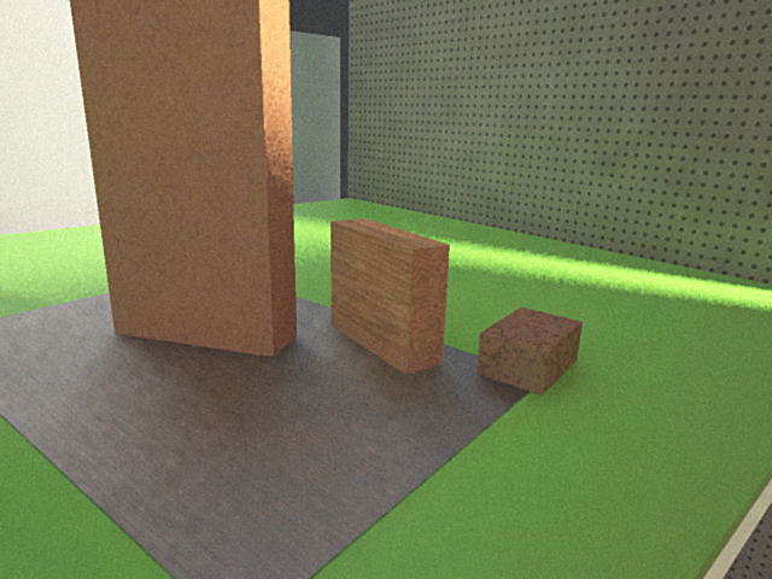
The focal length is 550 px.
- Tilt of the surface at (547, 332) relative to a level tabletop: 0 degrees
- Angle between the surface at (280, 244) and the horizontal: 90 degrees
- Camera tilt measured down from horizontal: 18 degrees
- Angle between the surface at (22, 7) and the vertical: 0 degrees
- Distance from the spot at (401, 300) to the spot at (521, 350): 8 cm
